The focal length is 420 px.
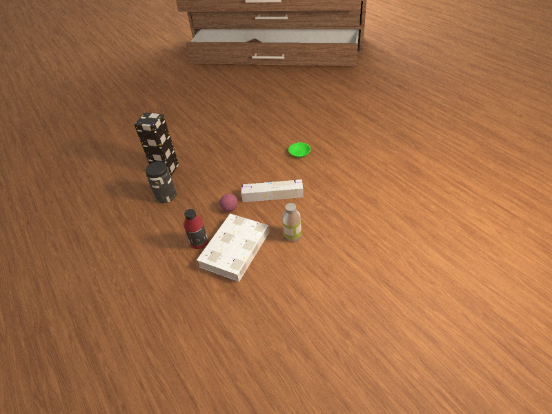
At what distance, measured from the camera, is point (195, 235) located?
3.823 feet

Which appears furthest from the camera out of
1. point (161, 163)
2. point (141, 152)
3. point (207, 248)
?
point (141, 152)

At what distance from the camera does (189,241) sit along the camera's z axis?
1204 mm

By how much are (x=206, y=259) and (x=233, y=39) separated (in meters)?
1.356

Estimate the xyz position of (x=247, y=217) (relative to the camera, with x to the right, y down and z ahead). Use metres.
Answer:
(-0.088, 0.033, 1.281)

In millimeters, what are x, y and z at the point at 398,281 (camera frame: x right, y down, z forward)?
(320, 194, 1083)

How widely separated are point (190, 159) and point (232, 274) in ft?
1.858

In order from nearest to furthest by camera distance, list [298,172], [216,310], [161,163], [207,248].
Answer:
1. [216,310]
2. [207,248]
3. [161,163]
4. [298,172]

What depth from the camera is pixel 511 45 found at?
1921mm

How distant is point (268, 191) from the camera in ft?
4.262

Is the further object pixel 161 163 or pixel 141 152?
pixel 141 152

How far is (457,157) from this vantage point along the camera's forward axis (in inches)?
55.27

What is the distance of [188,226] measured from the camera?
45.06 inches

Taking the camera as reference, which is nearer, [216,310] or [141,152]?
[216,310]

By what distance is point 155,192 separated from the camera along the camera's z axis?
1318mm

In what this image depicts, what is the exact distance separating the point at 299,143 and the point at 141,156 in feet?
1.912

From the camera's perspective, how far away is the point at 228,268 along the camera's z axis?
1110 millimetres

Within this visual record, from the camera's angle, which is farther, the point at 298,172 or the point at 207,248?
the point at 298,172

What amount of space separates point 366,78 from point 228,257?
110.2 cm

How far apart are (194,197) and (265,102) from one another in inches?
23.42

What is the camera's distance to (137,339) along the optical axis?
3.350ft

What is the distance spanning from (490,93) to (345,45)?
62.5 centimetres

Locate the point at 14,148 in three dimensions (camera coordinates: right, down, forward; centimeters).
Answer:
(-103.3, -23.3, 163.7)
